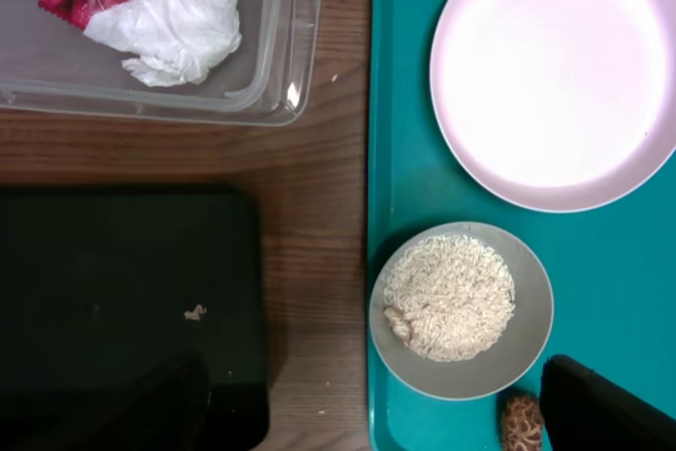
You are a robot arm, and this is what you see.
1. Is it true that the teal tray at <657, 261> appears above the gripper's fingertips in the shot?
yep
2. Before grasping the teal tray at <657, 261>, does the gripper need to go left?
nope
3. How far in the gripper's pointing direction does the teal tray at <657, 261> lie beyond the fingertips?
around 20.0 cm
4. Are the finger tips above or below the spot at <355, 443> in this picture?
above
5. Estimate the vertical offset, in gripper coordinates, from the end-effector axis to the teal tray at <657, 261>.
down by 8.9 cm
